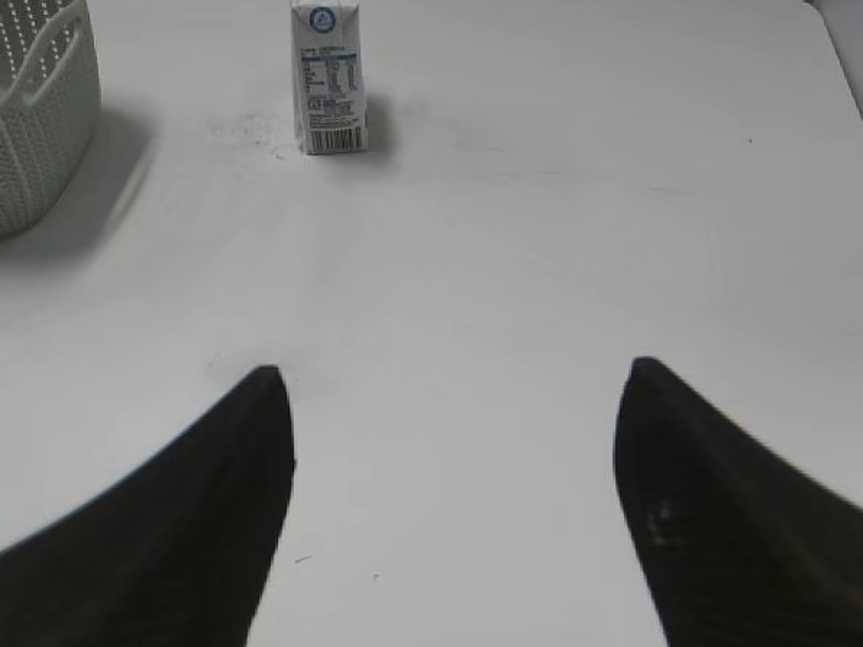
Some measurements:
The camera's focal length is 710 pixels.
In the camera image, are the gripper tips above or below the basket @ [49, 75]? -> Below
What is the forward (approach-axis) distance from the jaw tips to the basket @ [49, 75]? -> About 28.6 centimetres
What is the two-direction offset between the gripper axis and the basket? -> 20.7 centimetres to the left, 1.3 centimetres up
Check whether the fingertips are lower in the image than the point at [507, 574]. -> No
